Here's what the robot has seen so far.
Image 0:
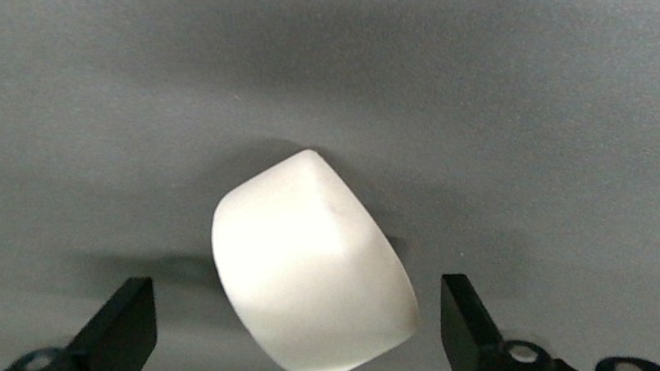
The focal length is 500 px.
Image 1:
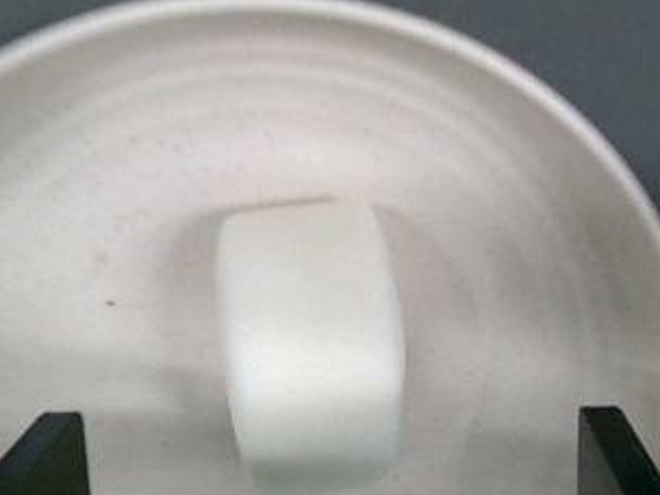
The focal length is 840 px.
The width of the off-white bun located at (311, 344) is 4 centimetres.
